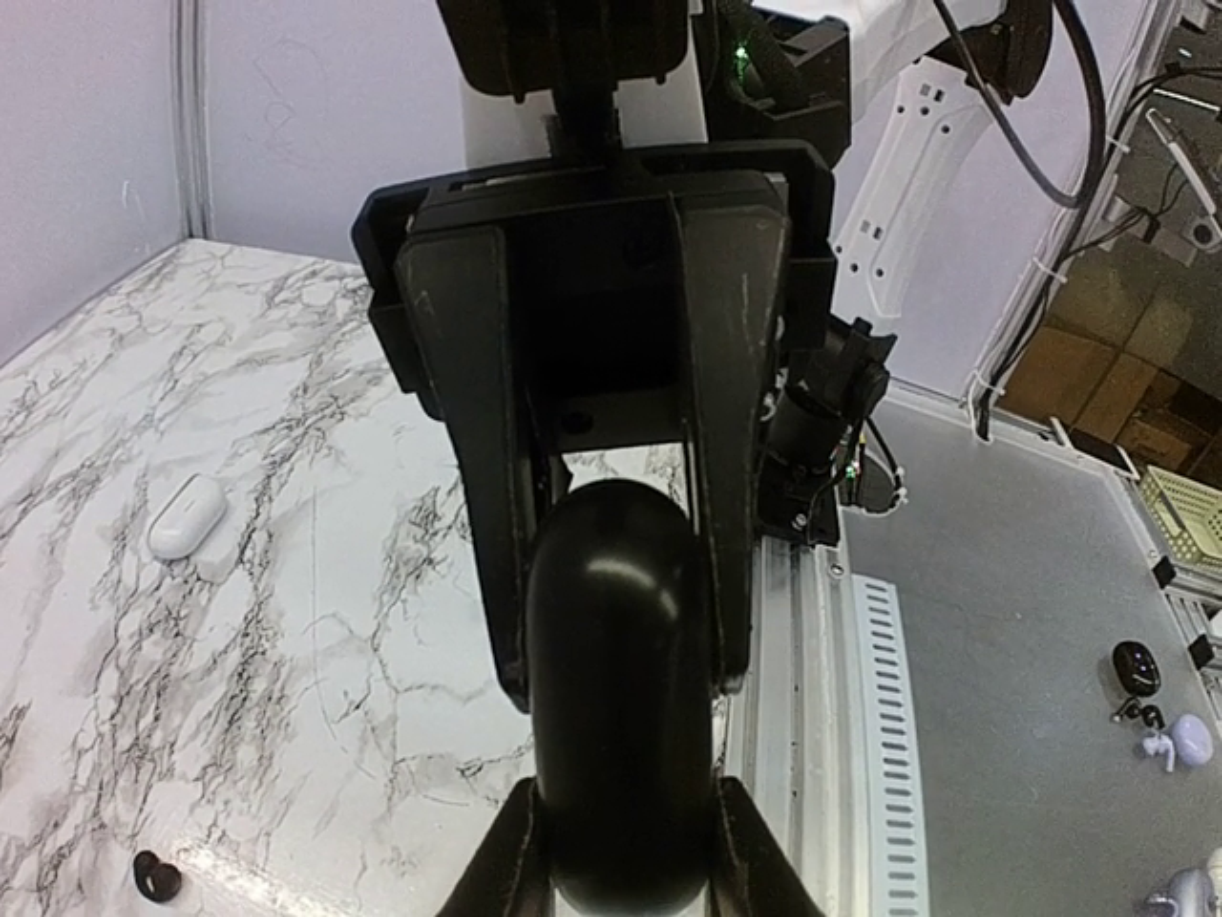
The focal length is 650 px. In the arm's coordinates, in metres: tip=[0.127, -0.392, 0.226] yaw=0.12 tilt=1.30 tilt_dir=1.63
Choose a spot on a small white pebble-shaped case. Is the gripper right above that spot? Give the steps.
Small white pebble-shaped case: pixel (197, 507)
Spot straight below the gripper: (629, 807)
Error right in the image ~ -0.235 m
Error up in the image ~ 0.213 m
Image right, in the arm's axes = (cos(yaw), sin(yaw)) = (cos(0.12), sin(0.12)) = (0.993, 0.120)
Image up, in the arm's axes = (-sin(yaw), cos(yaw)) = (-0.120, 0.993)
Move = error right * image right + error up * image up = -0.235 * (0.993, 0.120) + 0.213 * (-0.120, 0.993) = (-0.259, 0.183) m
Goal = tip + move = (0.127, -0.392) + (-0.259, 0.183) = (-0.132, -0.209) m
Length of the move = sqrt((-0.259)**2 + 0.183**2) = 0.317 m
Lined up (within 0.02 m)? 0.317 >= 0.02, so no
